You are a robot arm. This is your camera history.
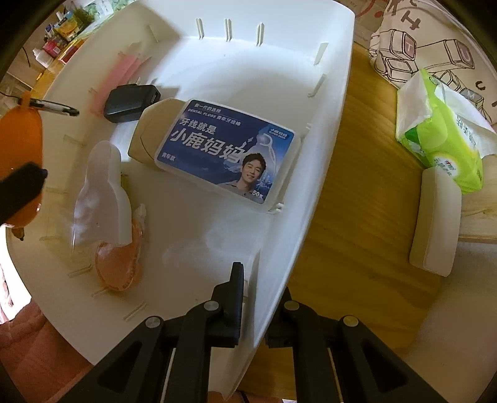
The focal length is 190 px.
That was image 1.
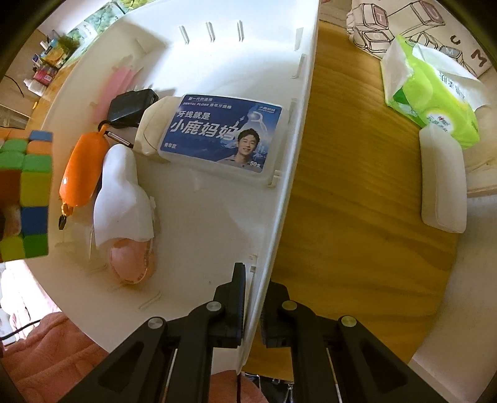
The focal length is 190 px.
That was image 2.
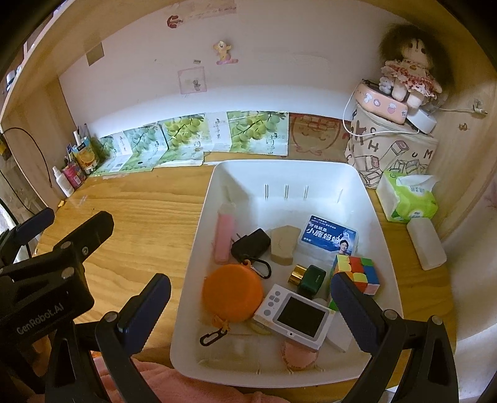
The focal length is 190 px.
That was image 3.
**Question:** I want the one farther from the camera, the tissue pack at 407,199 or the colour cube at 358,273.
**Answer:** The tissue pack

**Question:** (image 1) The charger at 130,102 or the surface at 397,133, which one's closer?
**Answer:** The charger at 130,102

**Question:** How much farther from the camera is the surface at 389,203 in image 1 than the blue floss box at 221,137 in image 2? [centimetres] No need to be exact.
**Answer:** 3 centimetres

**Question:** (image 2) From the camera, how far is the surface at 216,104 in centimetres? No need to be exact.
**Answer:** Around 12 centimetres

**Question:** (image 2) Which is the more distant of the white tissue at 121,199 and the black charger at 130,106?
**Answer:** The black charger

